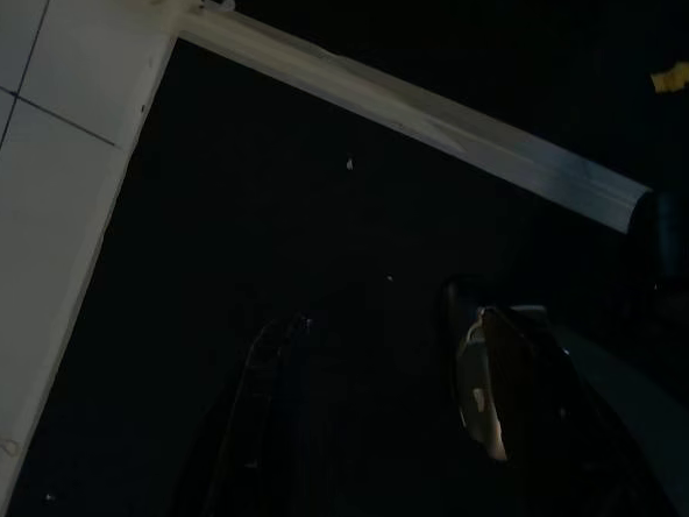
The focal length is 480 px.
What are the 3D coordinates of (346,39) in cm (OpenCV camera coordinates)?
(0.2, -28.3, 60.7)

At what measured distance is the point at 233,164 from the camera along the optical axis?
653 mm

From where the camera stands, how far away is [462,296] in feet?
1.997

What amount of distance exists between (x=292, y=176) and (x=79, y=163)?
0.300 metres

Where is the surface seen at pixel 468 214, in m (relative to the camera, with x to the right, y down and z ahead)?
(0.167, -0.059, 0.635)

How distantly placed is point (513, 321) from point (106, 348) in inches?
28.37

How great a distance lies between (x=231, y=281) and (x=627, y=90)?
0.592m

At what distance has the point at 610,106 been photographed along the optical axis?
612 mm

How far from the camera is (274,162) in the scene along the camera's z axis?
0.652 metres

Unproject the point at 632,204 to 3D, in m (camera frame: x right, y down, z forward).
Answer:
(0.390, -0.073, 0.633)

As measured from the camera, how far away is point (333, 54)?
610mm

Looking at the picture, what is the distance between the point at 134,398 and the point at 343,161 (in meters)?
0.465

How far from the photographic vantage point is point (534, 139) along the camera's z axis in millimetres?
623

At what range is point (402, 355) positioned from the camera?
0.655 m

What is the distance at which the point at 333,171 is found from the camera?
2.142ft

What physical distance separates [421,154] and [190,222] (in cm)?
33.2

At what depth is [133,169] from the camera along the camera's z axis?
649 millimetres

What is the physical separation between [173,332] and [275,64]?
39.8 centimetres
